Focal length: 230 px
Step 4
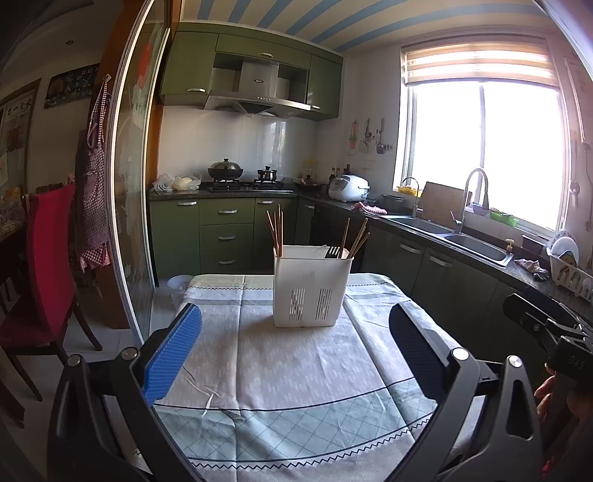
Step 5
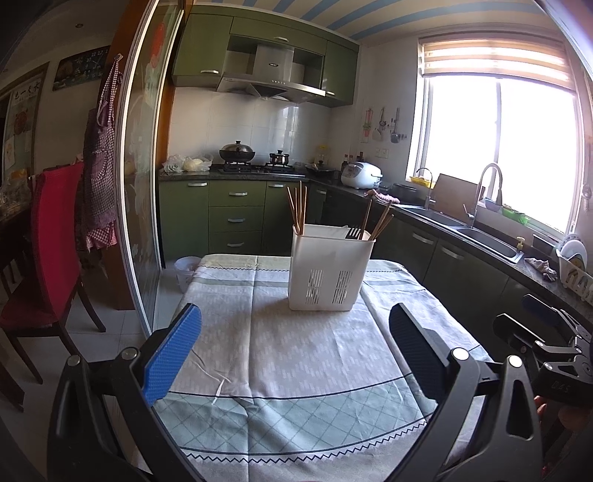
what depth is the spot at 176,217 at 5.3 feet
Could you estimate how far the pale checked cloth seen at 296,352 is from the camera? 1.1 feet
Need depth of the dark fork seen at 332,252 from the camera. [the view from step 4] 1.5 feet
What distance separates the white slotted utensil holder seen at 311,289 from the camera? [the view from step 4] 1.4 feet
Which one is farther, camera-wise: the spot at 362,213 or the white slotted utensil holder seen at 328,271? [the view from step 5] The spot at 362,213
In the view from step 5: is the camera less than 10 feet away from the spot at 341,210 Yep
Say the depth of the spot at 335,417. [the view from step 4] 0.8 feet
